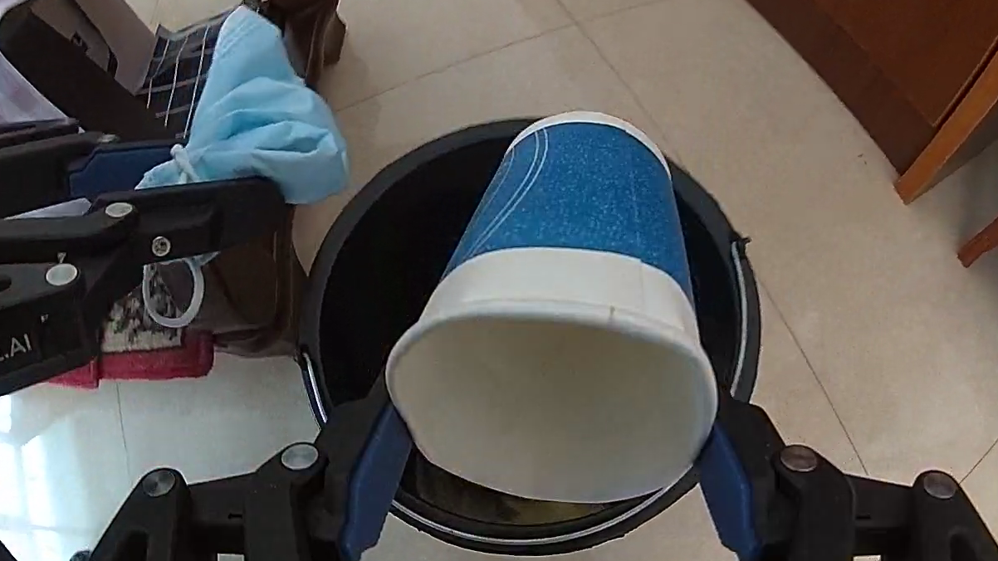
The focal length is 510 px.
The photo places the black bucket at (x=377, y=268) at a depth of 0.320 meters.
